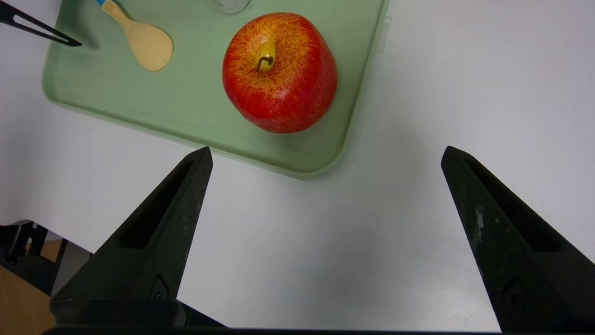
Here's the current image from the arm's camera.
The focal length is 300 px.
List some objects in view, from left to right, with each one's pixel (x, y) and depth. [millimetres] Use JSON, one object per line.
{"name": "wooden spoon", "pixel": [150, 45], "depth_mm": 306}
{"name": "green tray", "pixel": [186, 101], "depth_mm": 294}
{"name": "red apple", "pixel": [279, 72], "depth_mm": 184}

